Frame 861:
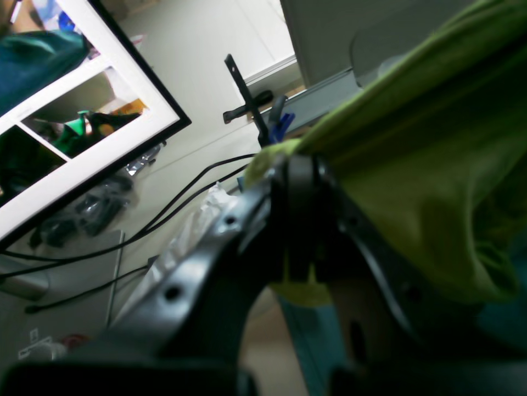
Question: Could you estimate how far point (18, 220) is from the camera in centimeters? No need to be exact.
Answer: 41 centimetres

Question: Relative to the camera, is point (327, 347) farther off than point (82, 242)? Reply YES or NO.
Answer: NO

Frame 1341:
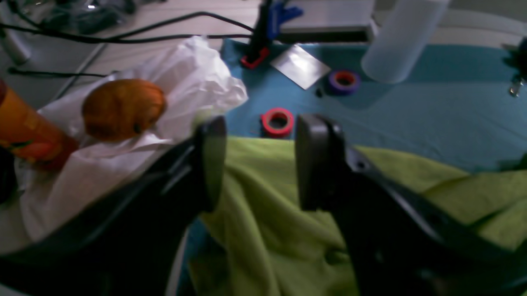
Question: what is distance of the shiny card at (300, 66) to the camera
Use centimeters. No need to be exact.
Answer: 42 centimetres

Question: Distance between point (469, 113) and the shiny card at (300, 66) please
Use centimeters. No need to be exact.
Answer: 28 centimetres

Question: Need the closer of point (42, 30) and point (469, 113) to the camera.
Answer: Point (469, 113)

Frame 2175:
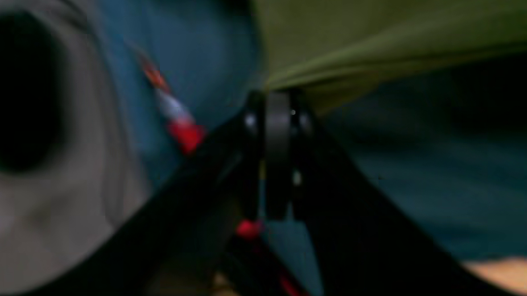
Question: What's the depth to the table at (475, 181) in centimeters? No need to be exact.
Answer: 19 centimetres

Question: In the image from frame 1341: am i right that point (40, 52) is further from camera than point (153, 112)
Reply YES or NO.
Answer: YES

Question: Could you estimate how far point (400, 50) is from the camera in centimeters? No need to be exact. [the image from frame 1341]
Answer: 35 centimetres

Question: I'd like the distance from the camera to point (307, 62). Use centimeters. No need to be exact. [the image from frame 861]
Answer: 58 centimetres

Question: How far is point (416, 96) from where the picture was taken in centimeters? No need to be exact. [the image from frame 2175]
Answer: 18 centimetres

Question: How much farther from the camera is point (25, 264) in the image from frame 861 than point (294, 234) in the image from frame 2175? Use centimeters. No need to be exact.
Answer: 39 centimetres

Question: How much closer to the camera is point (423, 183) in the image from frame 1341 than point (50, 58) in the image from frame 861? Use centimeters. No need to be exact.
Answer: 9 centimetres

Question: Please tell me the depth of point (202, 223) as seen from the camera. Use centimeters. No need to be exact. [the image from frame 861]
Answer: 49 centimetres

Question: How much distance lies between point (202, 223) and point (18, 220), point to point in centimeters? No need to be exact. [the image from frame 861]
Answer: 23 centimetres

